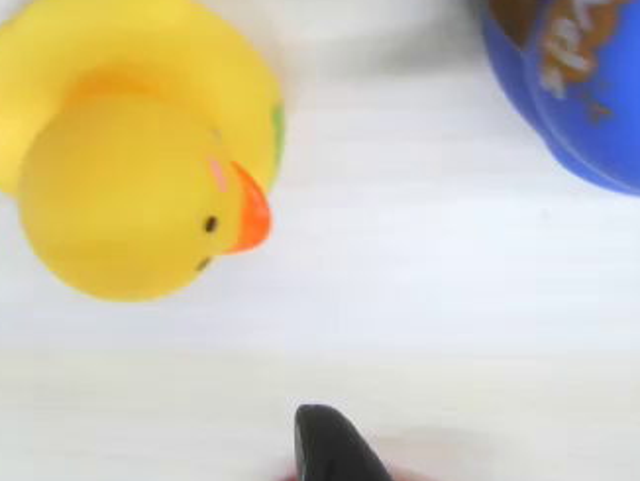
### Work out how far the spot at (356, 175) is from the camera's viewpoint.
15.0cm

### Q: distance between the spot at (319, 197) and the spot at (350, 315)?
2.9cm

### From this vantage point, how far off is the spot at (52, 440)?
18.8cm

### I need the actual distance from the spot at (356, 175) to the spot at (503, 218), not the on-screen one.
3.1cm

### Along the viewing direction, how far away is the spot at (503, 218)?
15.3cm

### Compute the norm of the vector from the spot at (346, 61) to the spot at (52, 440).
13.3cm

